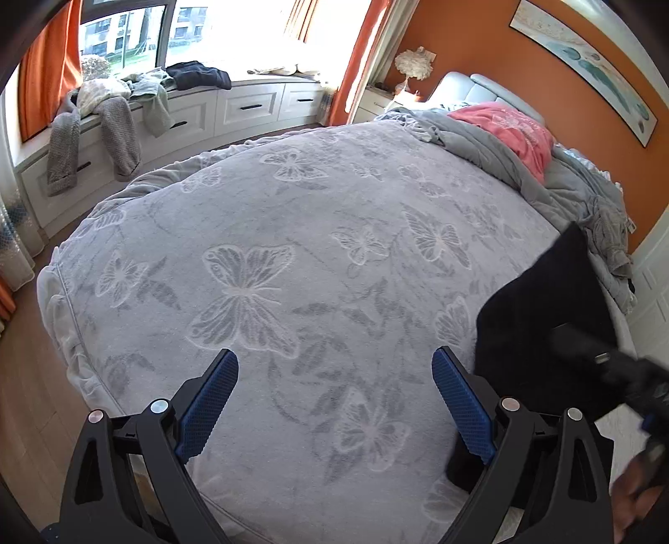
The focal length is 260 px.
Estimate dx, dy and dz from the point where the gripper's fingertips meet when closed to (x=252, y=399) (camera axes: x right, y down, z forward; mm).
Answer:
(-65, 58, 49)

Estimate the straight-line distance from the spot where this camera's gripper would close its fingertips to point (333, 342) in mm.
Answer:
105

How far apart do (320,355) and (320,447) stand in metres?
0.082

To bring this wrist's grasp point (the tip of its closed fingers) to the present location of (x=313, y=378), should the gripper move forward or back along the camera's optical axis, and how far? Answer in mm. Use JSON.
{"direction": "forward", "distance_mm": 76}

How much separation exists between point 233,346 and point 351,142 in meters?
0.527

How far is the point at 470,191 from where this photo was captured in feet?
2.020

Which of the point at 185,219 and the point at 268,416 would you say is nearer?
the point at 268,416

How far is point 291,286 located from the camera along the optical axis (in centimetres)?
25.8

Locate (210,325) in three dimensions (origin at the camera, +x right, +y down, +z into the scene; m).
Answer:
(-0.110, 0.039, 0.206)

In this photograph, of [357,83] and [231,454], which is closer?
[231,454]

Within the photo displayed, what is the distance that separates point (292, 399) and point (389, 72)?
93.93 inches

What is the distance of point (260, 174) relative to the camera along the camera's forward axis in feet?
1.177

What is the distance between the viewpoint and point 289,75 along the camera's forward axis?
1221mm

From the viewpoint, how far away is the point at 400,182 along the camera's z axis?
48.1 centimetres

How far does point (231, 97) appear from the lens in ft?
3.224

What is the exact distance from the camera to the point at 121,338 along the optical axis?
0.168m

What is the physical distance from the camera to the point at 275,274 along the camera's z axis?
0.260m

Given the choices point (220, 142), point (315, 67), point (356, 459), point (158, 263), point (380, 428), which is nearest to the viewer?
point (356, 459)

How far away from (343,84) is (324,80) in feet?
0.438

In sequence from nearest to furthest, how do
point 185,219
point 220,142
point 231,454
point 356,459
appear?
1. point 231,454
2. point 356,459
3. point 185,219
4. point 220,142

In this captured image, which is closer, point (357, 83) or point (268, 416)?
point (268, 416)

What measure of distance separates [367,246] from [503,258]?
0.318 metres

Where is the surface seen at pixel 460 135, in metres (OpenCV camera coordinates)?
(0.496, -0.581, 0.835)

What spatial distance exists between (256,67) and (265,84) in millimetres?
240

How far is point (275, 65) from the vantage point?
3.834ft

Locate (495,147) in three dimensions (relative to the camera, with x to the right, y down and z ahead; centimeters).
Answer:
(65.9, -55.1, 82.0)

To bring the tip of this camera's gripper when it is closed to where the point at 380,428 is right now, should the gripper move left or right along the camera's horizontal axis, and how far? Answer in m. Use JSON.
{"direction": "right", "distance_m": 0.038}
